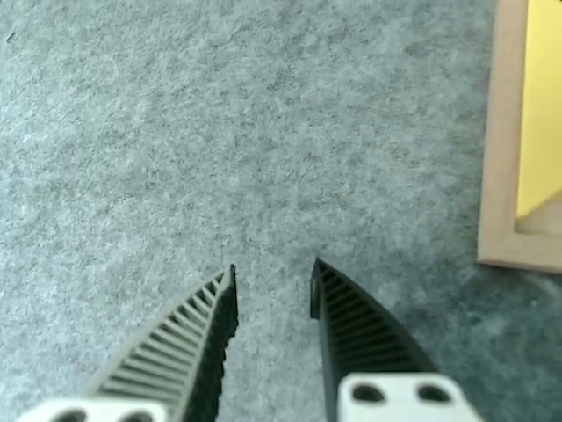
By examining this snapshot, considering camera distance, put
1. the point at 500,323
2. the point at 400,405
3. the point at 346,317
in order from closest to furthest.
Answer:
the point at 400,405, the point at 346,317, the point at 500,323

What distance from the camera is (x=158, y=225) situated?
0.607ft

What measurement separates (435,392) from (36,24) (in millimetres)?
305

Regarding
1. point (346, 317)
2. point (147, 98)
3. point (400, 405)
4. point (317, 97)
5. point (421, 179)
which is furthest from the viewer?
point (147, 98)

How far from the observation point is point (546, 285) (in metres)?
0.13

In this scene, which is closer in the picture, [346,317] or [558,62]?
[346,317]

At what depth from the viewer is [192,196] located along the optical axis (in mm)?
183

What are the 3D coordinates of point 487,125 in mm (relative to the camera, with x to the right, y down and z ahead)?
(75, -32, 144)

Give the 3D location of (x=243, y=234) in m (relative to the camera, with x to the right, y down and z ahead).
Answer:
(-0.015, 0.009, 0.169)

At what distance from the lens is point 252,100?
0.19 meters

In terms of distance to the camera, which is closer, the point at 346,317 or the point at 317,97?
the point at 346,317

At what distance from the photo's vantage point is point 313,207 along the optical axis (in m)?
0.16

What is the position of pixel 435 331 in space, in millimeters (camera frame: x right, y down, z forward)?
(53, 40, 135)

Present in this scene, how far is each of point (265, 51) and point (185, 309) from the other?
133mm

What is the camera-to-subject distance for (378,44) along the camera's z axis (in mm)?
172

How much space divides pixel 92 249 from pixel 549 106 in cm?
20.0

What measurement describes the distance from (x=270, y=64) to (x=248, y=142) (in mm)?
40

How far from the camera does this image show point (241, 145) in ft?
0.59

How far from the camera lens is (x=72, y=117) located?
8.78 inches

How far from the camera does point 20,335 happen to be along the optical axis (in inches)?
7.66

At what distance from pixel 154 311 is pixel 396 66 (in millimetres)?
147

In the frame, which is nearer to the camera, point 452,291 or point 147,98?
point 452,291

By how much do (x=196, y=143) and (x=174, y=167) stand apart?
1.6 centimetres
